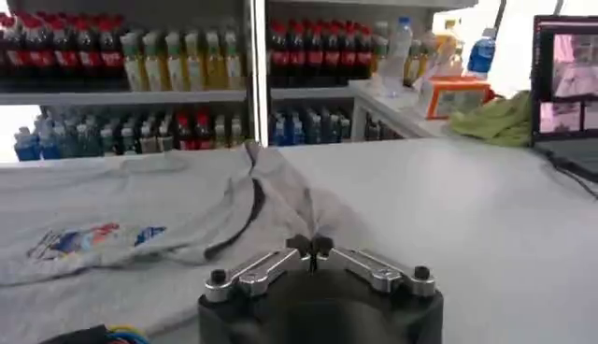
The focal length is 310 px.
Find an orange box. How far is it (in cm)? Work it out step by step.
Position in the image: (451, 93)
Edges: (419, 98), (486, 98)
Apparent span = 486 - 419 = 67 px
True span ≈ 15.9 cm
Depth = focal length × true span / apparent span = 310 × 15.9 / 67 = 73.6 cm
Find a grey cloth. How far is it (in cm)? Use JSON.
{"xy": [135, 286], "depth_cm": 27.6}
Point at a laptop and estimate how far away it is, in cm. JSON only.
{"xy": [565, 35], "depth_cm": 59.7}
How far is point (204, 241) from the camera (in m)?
0.33
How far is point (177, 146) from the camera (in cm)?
128.9
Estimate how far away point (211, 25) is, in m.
1.42
